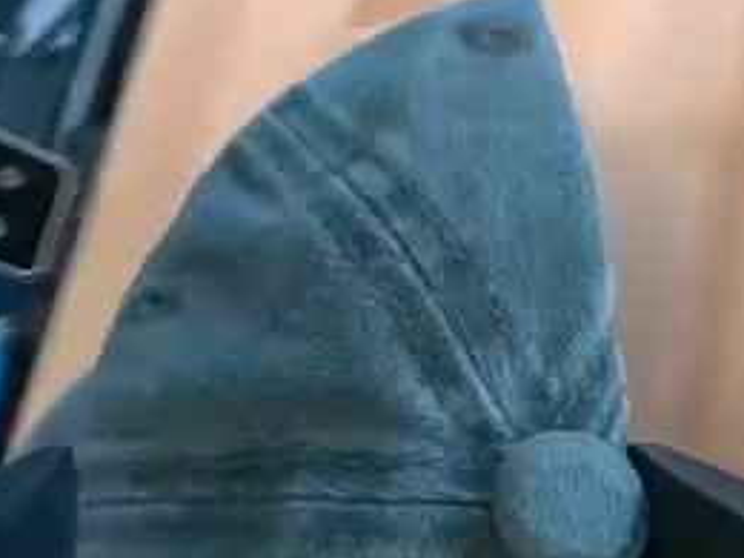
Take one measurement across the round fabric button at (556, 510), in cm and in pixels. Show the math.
True span ≈ 1.6 cm
Edges: (493, 510), (642, 510)
Apparent span = 642 - 493 = 149 px
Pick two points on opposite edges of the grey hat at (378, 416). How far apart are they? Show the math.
True span ≈ 8.0 cm
Edges: (41, 432), (624, 405)
Apparent span = √((624 - 41)² + (432 - 405)²) = 584 px
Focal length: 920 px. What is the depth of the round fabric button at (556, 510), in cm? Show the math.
Depth = focal length × true span / apparent span = 920 × 1.6 / 149 = 9.9 cm
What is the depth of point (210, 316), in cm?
12.5
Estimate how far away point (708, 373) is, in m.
0.179
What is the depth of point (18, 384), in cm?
33.8
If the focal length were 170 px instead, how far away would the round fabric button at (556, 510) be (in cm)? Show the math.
Depth = focal length × true span / apparent span = 170 × 1.6 / 149 = 1.8 cm
